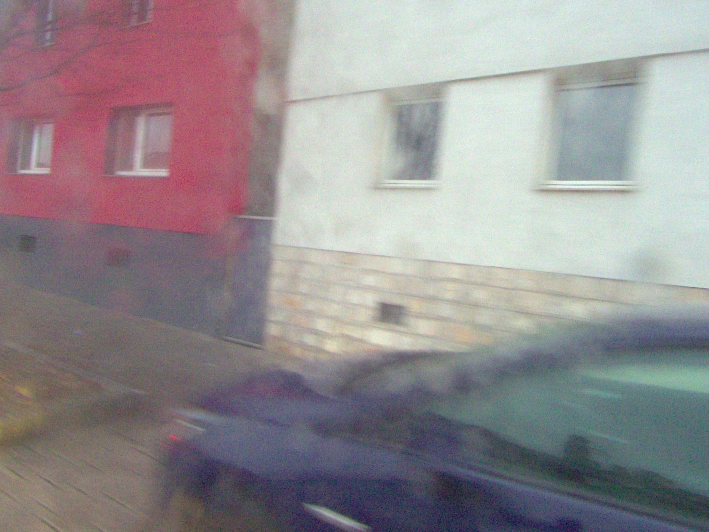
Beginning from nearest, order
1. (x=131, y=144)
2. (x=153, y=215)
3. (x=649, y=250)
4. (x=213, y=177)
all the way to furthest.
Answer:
(x=649, y=250) < (x=213, y=177) < (x=153, y=215) < (x=131, y=144)

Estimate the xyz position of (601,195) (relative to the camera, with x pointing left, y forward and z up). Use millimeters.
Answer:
(-2298, 4582, 632)

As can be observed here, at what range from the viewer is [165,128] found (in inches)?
346

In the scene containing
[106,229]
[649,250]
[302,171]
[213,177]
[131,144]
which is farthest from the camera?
[131,144]

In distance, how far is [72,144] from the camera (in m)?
9.37

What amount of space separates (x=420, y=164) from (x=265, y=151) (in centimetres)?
284

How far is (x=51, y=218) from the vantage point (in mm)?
9652

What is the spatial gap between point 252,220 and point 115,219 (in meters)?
2.84

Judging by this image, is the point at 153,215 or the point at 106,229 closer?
the point at 153,215

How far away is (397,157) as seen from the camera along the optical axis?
635 cm

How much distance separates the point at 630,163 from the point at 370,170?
277 cm

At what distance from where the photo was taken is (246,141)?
7.42 metres

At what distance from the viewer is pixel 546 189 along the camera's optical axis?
4.84 metres

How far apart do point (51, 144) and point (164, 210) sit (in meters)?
3.54

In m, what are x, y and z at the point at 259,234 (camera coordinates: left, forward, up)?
(1.39, 7.15, 0.44)

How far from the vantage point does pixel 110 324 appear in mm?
7290

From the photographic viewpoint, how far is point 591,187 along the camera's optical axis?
4.83 meters

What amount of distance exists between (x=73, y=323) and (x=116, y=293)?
1.48 metres

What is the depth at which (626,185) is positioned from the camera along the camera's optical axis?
4.68 m

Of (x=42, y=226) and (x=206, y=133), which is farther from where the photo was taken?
(x=42, y=226)

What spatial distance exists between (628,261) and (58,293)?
9.64m

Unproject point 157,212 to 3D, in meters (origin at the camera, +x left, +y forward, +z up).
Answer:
(3.26, 8.04, 0.85)

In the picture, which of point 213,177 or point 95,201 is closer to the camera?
point 213,177
